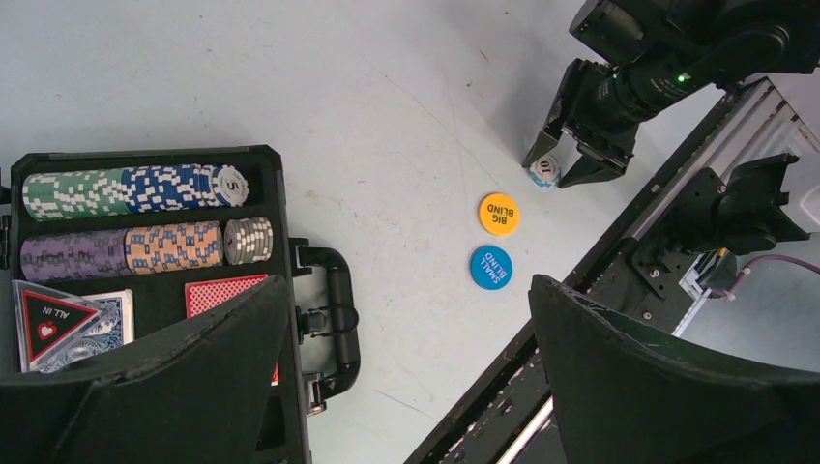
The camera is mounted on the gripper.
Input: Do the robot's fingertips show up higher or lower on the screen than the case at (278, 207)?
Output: In the picture, the robot's fingertips appear lower than the case at (278, 207).
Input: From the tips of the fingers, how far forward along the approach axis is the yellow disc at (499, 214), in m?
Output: Roughly 0.24 meters.
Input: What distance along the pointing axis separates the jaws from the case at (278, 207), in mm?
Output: 176 millimeters ahead.
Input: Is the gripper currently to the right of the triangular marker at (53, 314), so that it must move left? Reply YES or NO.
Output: YES
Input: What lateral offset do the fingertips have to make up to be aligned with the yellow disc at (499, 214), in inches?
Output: Around 4 inches right.
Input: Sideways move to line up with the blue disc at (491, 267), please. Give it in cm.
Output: About 9 centimeters right.
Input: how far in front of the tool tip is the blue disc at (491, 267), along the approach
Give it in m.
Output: 0.19 meters in the pointing direction.
